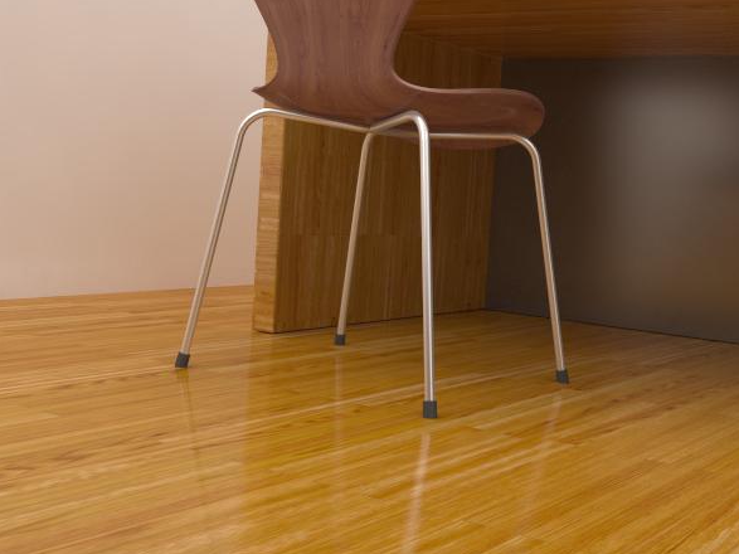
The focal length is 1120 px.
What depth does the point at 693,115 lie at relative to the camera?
2.21 meters

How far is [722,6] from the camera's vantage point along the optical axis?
162 centimetres

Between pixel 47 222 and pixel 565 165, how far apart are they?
1072 mm

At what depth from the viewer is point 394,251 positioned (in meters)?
2.18

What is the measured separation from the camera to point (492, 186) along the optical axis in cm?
247

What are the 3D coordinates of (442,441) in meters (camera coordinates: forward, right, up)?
(1.20, 0.08, -0.18)

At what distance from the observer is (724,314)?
2182 millimetres

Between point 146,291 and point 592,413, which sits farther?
point 146,291

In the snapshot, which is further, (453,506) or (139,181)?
(139,181)

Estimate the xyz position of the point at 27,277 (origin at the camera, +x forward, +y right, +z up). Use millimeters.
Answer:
(2196, -667, -1)

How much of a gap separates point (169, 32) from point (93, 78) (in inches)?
9.3

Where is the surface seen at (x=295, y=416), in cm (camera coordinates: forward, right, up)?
(128, -8, -16)

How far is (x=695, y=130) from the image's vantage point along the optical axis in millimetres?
2202

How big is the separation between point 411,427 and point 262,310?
71cm

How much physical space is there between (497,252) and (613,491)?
4.79 ft

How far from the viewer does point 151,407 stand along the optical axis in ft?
4.20

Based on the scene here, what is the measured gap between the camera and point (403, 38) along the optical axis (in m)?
2.14

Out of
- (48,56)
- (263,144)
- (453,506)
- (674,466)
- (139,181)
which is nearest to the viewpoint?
(453,506)

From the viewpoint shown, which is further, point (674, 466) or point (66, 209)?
point (66, 209)

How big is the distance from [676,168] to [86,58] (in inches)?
47.5

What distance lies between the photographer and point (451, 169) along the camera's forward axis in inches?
91.5

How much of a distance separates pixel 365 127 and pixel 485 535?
76cm

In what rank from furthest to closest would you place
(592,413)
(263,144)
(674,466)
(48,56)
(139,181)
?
(139,181) > (48,56) > (263,144) > (592,413) > (674,466)
